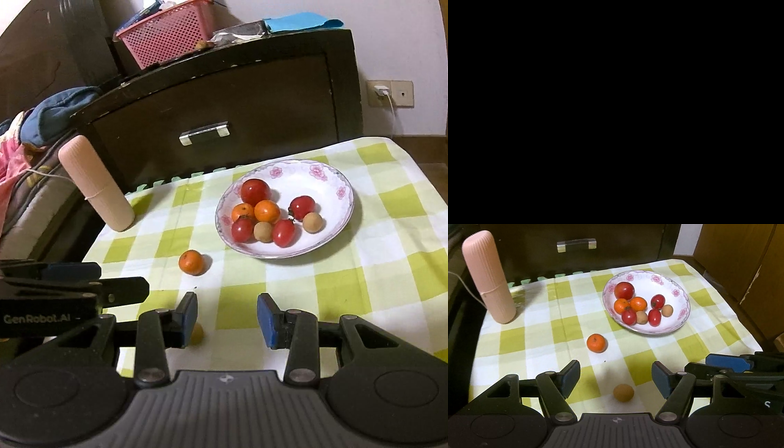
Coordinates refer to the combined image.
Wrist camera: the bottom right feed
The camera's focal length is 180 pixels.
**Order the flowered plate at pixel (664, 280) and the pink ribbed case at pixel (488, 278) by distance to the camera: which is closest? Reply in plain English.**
The pink ribbed case is the nearer one.

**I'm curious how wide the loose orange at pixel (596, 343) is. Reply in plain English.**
It's about 36 millimeters across.

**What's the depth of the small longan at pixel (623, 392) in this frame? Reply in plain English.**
Depth: 241 millimeters.

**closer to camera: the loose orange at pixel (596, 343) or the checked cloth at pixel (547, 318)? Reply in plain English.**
Closer: the loose orange

